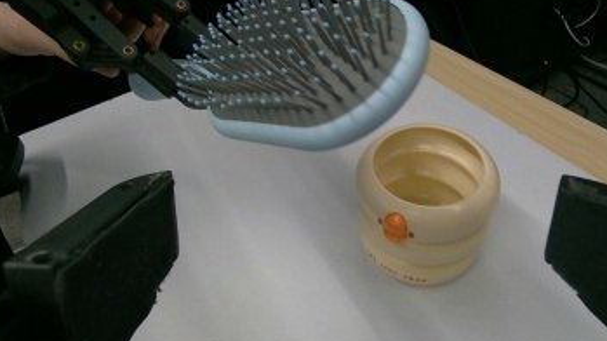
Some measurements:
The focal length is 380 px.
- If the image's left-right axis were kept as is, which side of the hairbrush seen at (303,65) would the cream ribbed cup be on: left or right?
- right
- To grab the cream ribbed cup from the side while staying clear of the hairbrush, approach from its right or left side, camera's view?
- right
